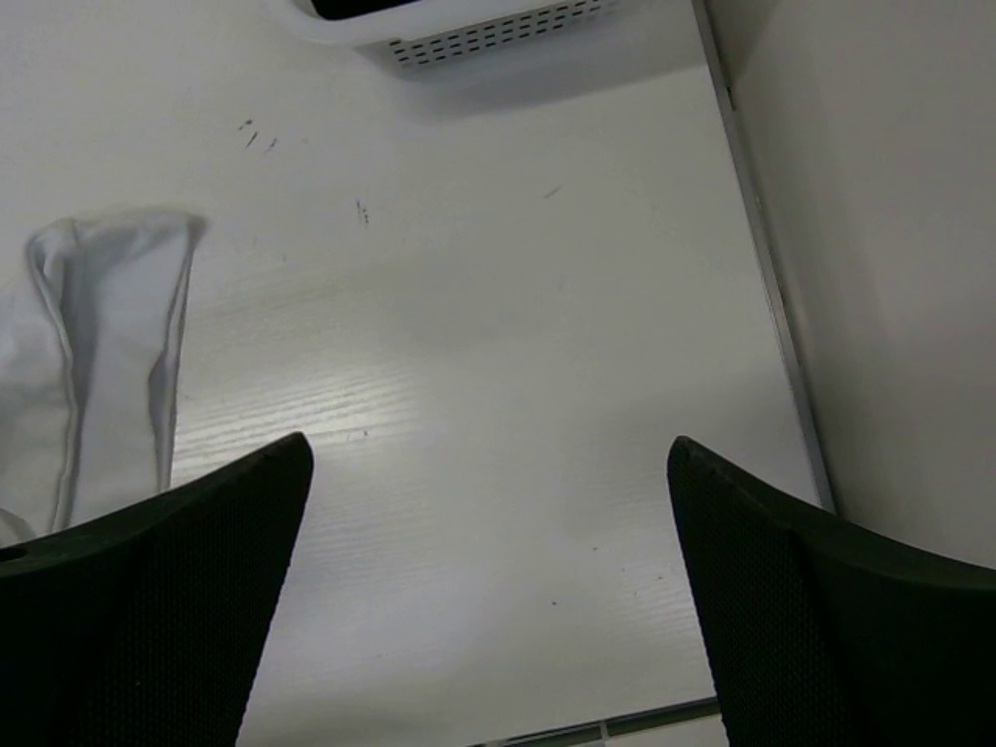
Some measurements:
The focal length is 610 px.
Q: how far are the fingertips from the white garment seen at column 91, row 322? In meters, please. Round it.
approx. 0.36 m

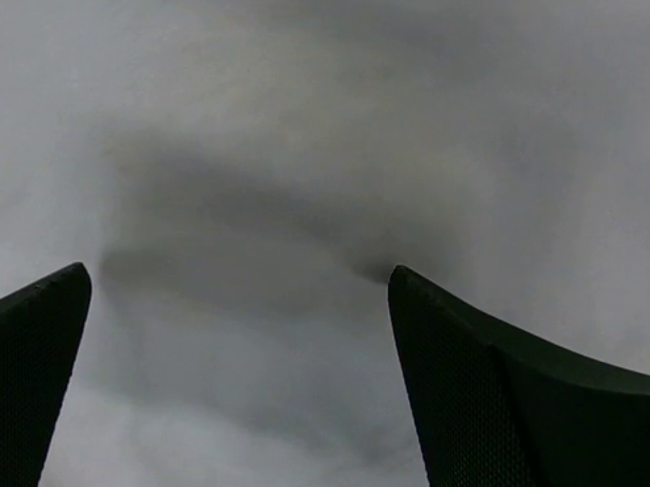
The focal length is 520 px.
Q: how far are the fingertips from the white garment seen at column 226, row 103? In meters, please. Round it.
approx. 0.05 m

